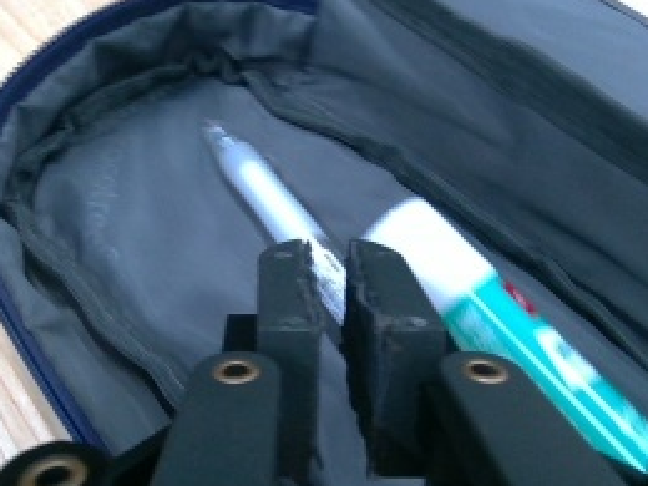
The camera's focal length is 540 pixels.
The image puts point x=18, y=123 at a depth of 0.129 meters.
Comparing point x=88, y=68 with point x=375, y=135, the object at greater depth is point x=375, y=135.
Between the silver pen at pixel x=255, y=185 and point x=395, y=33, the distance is 0.056 meters.
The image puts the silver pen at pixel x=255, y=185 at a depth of 0.155 meters.
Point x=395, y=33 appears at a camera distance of 0.150 meters.
